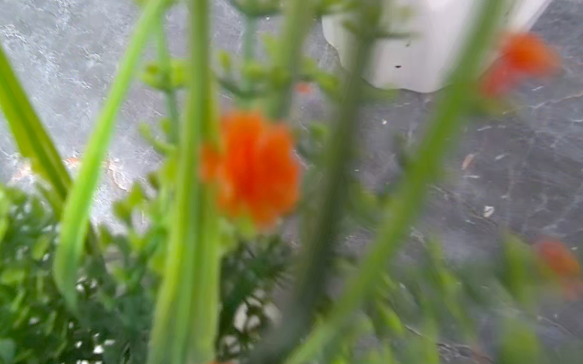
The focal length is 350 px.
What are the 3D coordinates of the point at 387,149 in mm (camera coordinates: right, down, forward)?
(42, -14, 179)

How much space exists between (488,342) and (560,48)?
0.120m

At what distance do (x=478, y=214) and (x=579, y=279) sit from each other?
0.127ft

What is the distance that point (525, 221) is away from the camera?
6.54 inches

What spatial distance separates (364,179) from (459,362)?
79 millimetres

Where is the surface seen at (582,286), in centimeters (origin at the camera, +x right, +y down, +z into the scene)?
(10.6, 3.8, 15.9)

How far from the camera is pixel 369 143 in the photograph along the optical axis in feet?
0.592

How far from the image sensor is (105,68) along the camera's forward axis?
0.210 m

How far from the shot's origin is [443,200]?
171 millimetres

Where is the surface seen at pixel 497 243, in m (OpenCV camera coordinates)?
(0.081, 0.024, 0.165)

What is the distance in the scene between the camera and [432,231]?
16.8cm

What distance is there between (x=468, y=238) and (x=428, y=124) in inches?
1.96

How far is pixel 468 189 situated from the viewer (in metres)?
0.171

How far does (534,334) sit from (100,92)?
9.54 inches

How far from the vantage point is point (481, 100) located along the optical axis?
179 mm

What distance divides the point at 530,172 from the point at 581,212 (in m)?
0.022

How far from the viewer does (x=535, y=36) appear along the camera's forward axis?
0.184 meters

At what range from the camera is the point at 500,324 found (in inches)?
6.20
